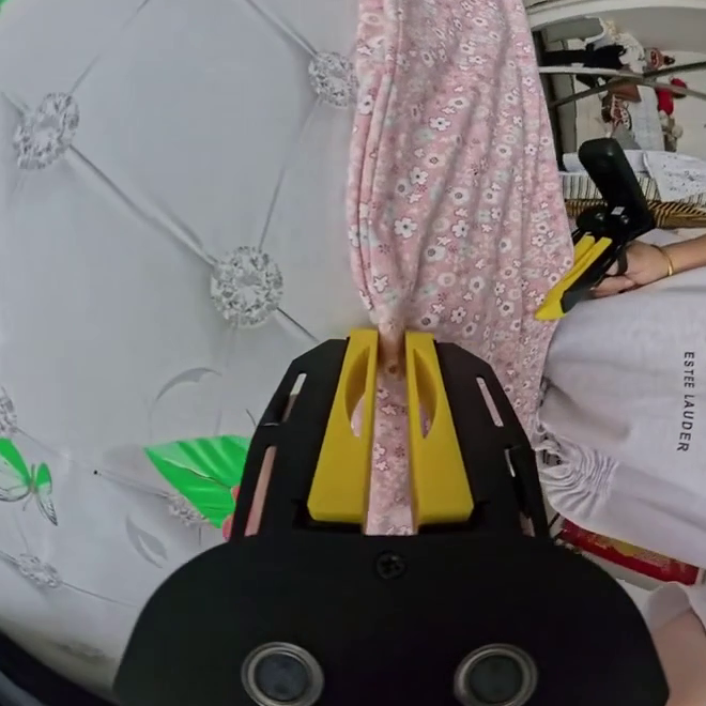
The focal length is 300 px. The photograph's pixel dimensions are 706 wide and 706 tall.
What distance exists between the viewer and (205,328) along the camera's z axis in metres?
0.122

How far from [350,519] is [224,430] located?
98 mm

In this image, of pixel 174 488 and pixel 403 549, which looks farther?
pixel 174 488

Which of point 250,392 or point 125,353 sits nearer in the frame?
point 125,353

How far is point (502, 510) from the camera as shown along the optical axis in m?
0.059

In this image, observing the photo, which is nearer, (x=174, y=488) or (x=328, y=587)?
(x=328, y=587)

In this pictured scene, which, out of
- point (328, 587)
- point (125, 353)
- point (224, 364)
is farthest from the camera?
point (224, 364)

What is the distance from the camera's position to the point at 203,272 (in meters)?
0.118

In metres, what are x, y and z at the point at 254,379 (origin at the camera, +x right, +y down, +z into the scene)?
(-0.048, 0.013, 0.141)

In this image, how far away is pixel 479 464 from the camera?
0.230 feet

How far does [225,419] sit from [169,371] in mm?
35

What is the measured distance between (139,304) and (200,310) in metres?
0.026

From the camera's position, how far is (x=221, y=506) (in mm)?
148

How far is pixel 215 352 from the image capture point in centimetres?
12.7

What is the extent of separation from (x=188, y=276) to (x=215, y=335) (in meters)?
0.028

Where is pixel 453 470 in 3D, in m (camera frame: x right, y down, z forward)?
(0.025, 0.030, 0.070)

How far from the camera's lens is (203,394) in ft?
0.423

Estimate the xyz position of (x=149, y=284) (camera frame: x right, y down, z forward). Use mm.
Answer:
(-82, -26, 104)

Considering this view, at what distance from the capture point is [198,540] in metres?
0.147

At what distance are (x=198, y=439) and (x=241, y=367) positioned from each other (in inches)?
1.62

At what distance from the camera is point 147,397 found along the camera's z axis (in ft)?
0.377

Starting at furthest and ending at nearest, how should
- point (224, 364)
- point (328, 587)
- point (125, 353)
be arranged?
point (224, 364)
point (125, 353)
point (328, 587)
